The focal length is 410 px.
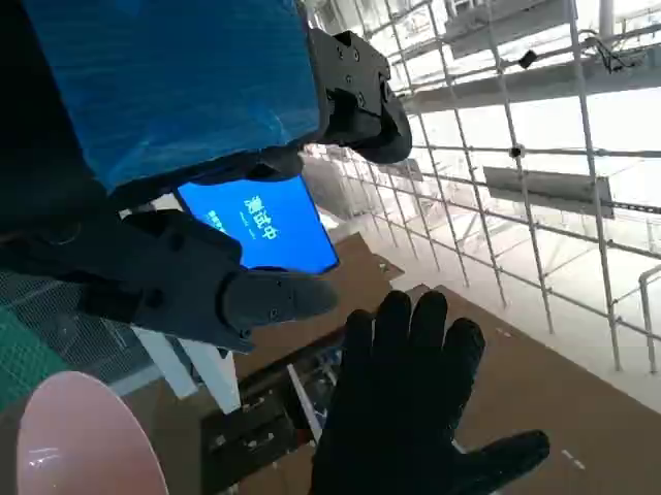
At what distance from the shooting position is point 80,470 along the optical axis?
0.282 meters

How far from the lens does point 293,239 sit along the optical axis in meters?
1.234

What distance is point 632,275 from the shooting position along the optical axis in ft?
9.810

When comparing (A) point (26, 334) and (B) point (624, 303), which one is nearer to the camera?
(A) point (26, 334)

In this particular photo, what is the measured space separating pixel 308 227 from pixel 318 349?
1886mm

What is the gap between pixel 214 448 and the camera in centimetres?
237.6

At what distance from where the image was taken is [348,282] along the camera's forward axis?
3.393 m

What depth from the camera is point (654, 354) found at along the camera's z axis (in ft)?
8.647

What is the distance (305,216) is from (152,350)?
562mm

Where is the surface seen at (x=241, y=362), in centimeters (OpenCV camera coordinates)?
(-64.1, 82.1, 295.1)

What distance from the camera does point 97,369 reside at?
1.123 m

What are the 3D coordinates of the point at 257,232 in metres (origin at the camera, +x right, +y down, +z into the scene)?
(-0.207, -0.051, 1.179)

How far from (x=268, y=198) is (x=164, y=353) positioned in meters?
0.502

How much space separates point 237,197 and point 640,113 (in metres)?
2.765

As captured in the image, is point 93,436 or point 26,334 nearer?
point 93,436

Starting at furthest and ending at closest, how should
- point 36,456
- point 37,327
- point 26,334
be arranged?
point 37,327 → point 26,334 → point 36,456

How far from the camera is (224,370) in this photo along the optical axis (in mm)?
1143

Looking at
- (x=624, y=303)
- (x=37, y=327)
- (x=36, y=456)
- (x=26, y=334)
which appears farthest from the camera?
(x=624, y=303)

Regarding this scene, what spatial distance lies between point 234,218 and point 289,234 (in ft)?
0.571

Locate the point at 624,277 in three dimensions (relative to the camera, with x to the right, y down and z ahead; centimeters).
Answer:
(222.9, 21.0, 302.7)

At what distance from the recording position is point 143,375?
45.22 inches

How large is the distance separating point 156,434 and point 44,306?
1.264m
